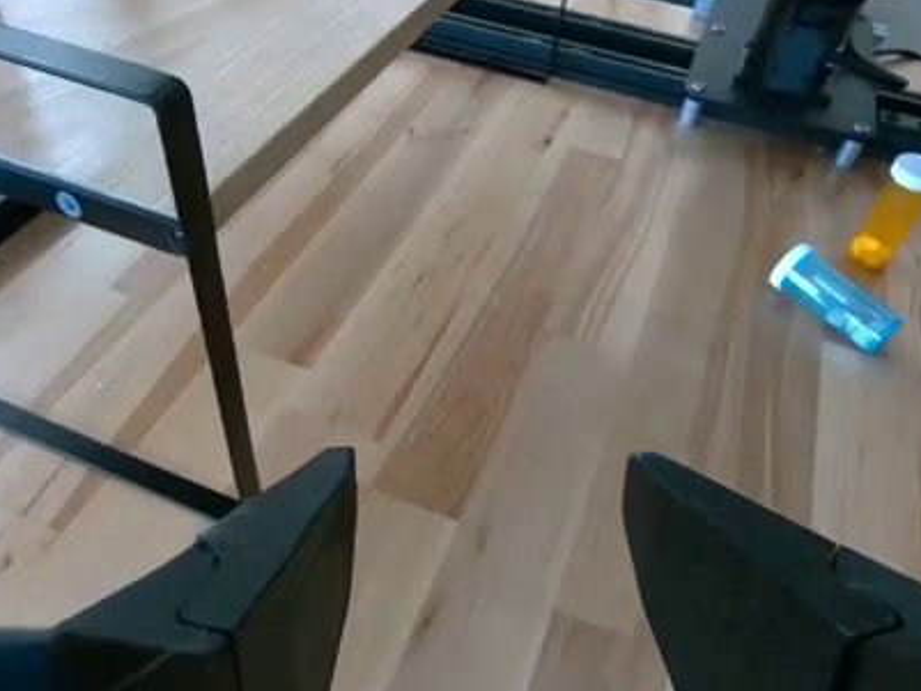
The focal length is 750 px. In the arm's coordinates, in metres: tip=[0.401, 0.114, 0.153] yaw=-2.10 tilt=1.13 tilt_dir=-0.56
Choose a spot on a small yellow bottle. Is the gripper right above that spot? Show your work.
Small yellow bottle: at (919, 175)
Spot straight below the gripper: below the picture
Error right in the picture ≈ 0.242 m
Error up in the picture ≈ 0.267 m
Picture right, in the arm's axes = (cos(yaw), sin(yaw)) = (cos(-2.10), sin(-2.10)) = (-0.505, -0.863)
Picture up, in the arm's axes = (-sin(yaw), cos(yaw)) = (0.863, -0.505)
Move = error right × picture right + error up × picture up = 0.242 × (-0.505, -0.863) + 0.267 × (0.863, -0.505) = (0.108, -0.344) m
New position = tip + move = (0.401, 0.114) + (0.108, -0.344) = (0.509, -0.230) m
Length of the move = √(0.108² + (-0.344)²) = 0.361 m
Lined up (within 0.02 m)? 0.361 ≥ 0.02, so no
